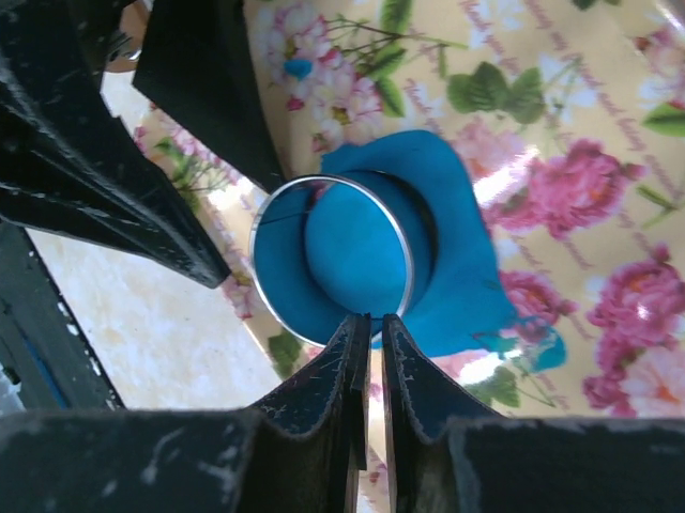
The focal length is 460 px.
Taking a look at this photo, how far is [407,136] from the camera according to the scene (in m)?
0.185

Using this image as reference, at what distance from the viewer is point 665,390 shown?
158 mm

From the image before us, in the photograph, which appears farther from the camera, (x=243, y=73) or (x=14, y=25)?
(x=243, y=73)

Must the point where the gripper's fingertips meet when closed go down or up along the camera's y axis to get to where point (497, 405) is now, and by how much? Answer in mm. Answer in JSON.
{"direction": "down", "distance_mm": 43}

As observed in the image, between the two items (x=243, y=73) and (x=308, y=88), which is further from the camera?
(x=308, y=88)

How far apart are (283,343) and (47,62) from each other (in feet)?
0.531

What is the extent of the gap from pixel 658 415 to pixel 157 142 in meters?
0.267

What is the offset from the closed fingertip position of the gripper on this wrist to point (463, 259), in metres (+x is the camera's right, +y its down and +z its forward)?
(0.039, -0.020, 0.036)

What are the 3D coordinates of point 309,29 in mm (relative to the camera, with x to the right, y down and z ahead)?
(-14, -98, 201)

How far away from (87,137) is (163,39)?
0.224 feet

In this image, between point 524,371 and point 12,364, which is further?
point 12,364

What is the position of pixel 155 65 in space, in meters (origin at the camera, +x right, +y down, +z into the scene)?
(-0.073, -0.075, 0.190)

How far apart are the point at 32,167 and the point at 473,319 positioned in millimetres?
166

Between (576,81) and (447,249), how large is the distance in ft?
0.252

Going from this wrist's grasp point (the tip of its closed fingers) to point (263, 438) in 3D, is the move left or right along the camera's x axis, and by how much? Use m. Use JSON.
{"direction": "left", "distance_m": 0.017}

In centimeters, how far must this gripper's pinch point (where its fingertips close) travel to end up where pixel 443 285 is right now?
5.5

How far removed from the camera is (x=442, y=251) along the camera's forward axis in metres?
0.189

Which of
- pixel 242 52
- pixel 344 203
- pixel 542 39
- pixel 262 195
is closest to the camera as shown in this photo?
pixel 542 39

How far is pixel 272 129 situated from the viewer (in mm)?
222

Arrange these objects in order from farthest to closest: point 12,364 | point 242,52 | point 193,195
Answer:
point 12,364
point 193,195
point 242,52

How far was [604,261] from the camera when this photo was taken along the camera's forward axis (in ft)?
0.523

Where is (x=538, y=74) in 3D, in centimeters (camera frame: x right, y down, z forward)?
(7.0, -6.5, 15.8)

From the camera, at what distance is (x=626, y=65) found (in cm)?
14.3

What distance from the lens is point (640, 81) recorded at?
0.142 m

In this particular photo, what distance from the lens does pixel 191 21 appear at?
0.551 feet

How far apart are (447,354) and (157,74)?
16.7 cm

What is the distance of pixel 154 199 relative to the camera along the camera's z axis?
0.509 ft
